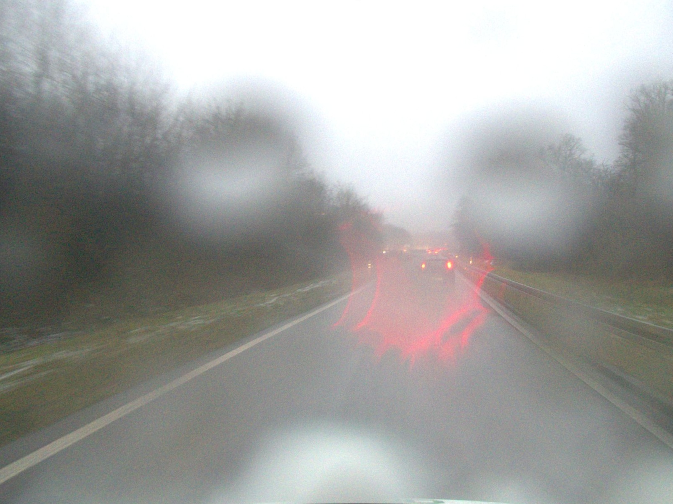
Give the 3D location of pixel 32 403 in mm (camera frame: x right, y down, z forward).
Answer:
(-3182, 1513, 7220)

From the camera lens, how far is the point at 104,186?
22.2 metres

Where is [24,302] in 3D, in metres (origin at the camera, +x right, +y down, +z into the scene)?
(-7.69, 1.19, 16.99)

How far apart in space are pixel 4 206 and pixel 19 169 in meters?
1.17

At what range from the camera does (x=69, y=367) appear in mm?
9567

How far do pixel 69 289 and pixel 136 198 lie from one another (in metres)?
5.06

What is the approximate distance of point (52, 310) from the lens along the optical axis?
18.0m

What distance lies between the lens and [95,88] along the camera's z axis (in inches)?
808

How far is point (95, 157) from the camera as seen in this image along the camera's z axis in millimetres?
23721

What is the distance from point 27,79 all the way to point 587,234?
45744 millimetres

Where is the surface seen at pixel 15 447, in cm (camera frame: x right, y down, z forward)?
(-262, 152, 563)

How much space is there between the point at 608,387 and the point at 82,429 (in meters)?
6.20

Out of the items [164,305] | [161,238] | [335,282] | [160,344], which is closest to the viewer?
[160,344]

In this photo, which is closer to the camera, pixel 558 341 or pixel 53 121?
pixel 558 341

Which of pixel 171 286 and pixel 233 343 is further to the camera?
pixel 171 286

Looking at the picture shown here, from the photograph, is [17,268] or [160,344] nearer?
[160,344]

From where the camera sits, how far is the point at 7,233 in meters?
16.4

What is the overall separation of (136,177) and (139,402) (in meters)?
17.5

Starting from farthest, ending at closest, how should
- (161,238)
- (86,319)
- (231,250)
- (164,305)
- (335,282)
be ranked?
(335,282) → (231,250) → (161,238) → (164,305) → (86,319)

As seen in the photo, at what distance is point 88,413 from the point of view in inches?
269

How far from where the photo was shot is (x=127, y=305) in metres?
21.5

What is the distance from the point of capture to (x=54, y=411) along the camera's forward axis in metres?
6.97

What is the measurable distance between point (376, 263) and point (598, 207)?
68.5 feet
